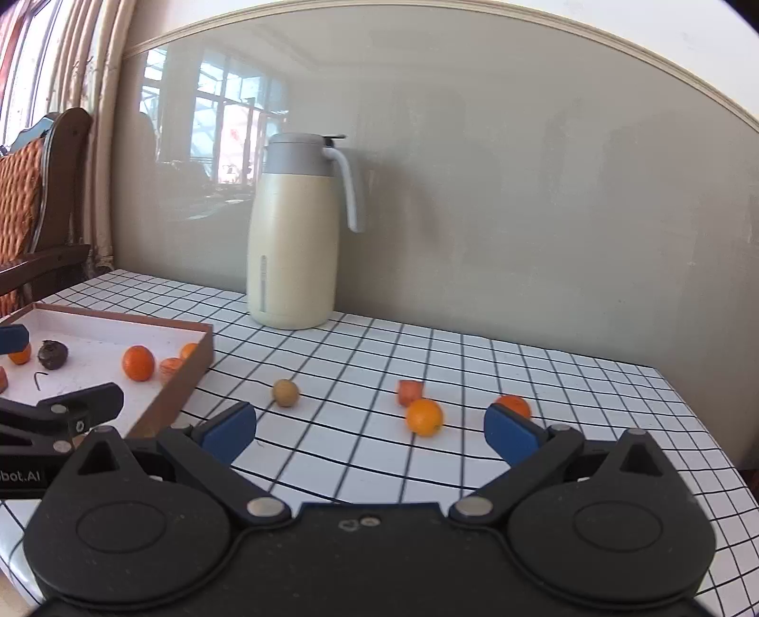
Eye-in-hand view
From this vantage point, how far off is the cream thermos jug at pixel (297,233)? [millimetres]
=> 453 millimetres.
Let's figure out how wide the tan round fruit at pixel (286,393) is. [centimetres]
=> 2.9 centimetres.
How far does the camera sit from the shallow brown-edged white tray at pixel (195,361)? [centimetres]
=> 33.5 centimetres.
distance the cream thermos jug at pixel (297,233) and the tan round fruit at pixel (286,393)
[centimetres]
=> 22.3 centimetres.
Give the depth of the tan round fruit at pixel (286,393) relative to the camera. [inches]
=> 13.0 inches.
